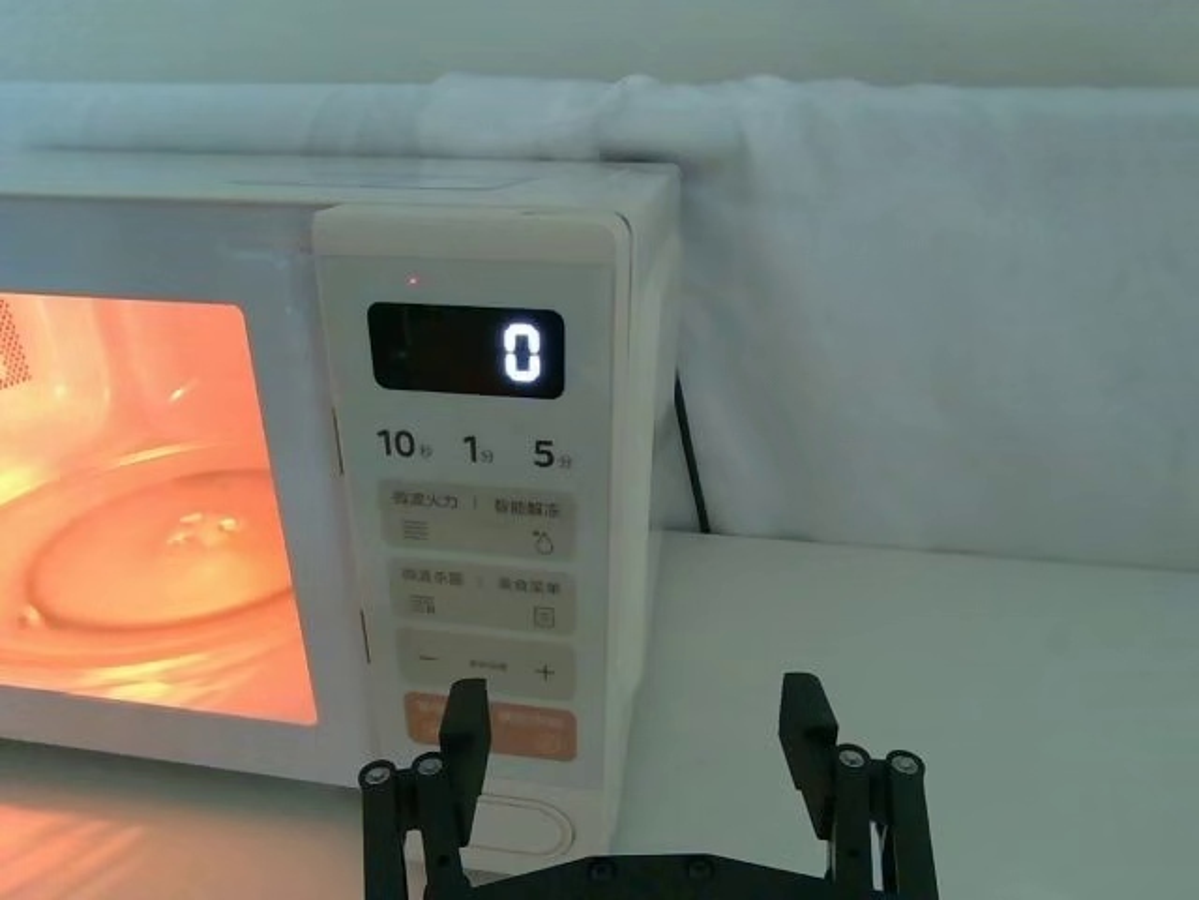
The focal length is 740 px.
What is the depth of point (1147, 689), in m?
0.395
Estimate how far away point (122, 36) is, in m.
0.537
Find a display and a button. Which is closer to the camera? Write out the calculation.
Display: at (471, 349), depth ≈ 19.1 cm
Button: at (534, 825), depth ≈ 26.0 cm
Compare the depths: 19.1 < 26.0
Closer to the camera: display
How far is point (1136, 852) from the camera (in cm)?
30.7
